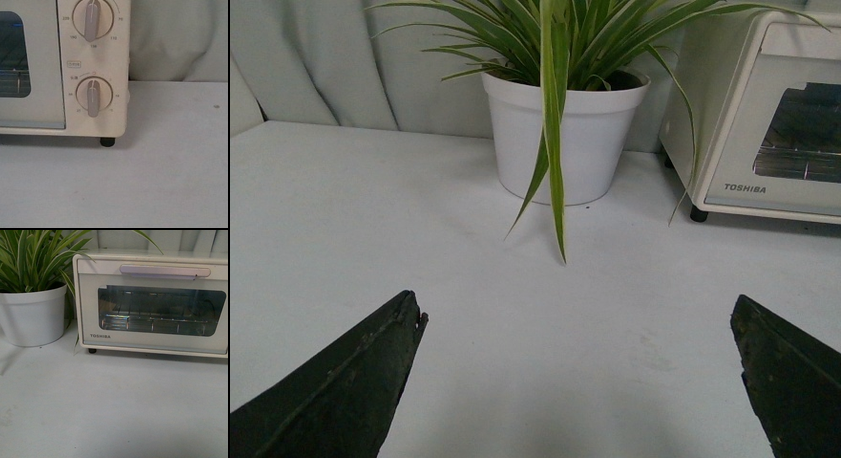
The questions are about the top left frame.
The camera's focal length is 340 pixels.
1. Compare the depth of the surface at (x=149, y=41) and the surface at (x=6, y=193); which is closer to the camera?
the surface at (x=6, y=193)
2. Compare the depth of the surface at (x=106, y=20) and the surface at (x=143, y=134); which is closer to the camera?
the surface at (x=106, y=20)
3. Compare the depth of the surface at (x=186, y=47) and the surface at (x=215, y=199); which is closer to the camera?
the surface at (x=215, y=199)
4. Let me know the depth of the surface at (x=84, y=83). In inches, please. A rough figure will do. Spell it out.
thirteen inches
